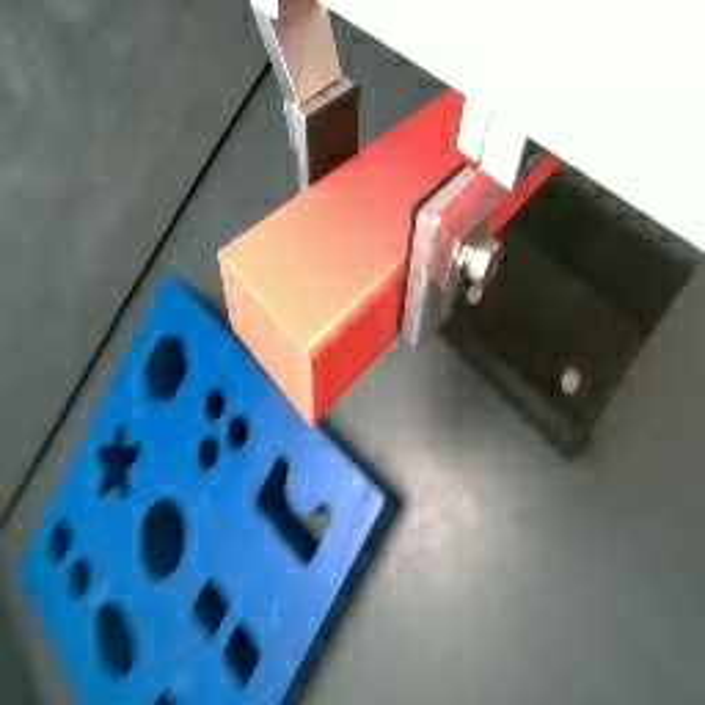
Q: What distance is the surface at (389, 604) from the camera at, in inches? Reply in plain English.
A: From where the picture was taken, the surface at (389, 604) is about 12 in away.
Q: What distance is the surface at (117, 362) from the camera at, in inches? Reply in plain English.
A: From where the picture was taken, the surface at (117, 362) is about 17 in away.
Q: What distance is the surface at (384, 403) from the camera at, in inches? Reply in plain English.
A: From where the picture was taken, the surface at (384, 403) is about 13 in away.
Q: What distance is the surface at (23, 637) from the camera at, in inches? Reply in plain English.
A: From where the picture was taken, the surface at (23, 637) is about 16 in away.
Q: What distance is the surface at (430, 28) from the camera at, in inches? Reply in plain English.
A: From where the picture was taken, the surface at (430, 28) is about 3 in away.
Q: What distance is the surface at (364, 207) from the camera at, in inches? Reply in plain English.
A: From where the picture was taken, the surface at (364, 207) is about 5 in away.
